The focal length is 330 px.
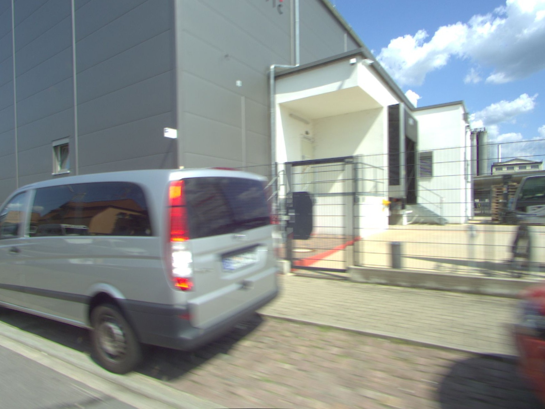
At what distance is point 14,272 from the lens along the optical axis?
393cm

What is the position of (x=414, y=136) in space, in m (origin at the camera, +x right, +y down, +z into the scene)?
(6.02, -2.76, 14.73)

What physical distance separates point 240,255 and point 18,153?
15053 millimetres

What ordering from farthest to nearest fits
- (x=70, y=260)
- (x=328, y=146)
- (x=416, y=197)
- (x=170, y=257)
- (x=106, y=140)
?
(x=416, y=197) → (x=328, y=146) → (x=106, y=140) → (x=70, y=260) → (x=170, y=257)

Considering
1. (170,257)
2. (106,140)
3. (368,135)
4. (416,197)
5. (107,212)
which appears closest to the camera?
(170,257)

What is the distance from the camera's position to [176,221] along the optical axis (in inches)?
107

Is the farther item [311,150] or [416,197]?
[416,197]

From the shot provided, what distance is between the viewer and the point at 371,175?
1330 cm

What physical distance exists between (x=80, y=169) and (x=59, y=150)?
206 centimetres

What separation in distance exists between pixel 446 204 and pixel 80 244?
16.6 meters

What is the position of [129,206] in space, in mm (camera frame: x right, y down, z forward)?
(-2256, 36, 5151)

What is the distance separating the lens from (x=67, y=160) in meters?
12.6

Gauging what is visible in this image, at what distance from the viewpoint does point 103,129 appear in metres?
10.1

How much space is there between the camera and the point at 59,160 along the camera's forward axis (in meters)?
12.0

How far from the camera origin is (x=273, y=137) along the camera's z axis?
39.0 ft

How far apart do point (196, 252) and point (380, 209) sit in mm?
10622

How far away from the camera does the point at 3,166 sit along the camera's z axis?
14566 millimetres

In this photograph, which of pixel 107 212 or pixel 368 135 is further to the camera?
pixel 368 135

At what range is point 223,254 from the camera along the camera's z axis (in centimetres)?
303

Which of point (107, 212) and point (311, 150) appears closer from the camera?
point (107, 212)

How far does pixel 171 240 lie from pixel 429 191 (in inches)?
648

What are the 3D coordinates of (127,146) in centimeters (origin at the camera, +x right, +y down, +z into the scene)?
(-417, -161, 943)

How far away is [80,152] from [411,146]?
13.7 m
